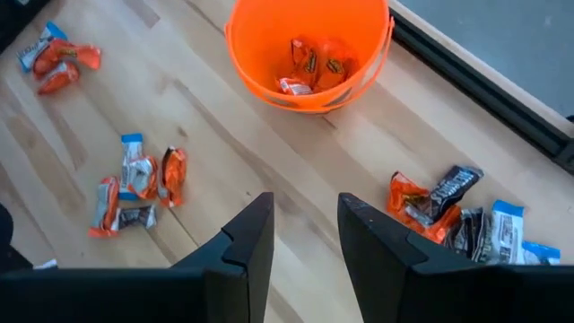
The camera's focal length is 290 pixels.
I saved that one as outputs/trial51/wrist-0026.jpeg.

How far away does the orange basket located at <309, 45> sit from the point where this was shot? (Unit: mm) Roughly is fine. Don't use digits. Three hundred sixty-three millimetres
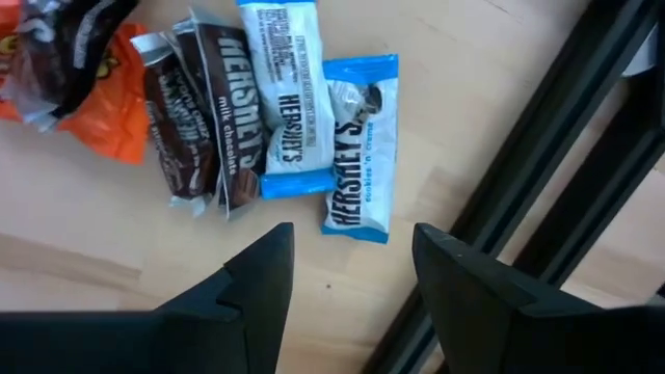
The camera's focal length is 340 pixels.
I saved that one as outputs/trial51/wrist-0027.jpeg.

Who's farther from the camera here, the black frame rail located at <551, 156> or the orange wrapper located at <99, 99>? The black frame rail
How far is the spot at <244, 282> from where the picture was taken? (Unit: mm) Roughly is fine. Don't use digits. Sixty-eight millimetres
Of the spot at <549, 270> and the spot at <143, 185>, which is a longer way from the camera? The spot at <549, 270>
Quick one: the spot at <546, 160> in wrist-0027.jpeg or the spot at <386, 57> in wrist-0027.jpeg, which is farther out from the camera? The spot at <546, 160> in wrist-0027.jpeg
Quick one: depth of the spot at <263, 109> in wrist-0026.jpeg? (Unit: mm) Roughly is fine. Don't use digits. Three hundred eighty-three millimetres
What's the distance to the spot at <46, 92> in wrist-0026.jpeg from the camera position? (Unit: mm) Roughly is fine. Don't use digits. Four hundred fifty millimetres
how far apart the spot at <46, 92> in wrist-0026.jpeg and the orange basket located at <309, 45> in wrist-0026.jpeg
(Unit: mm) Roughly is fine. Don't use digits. Four hundred sixteen millimetres
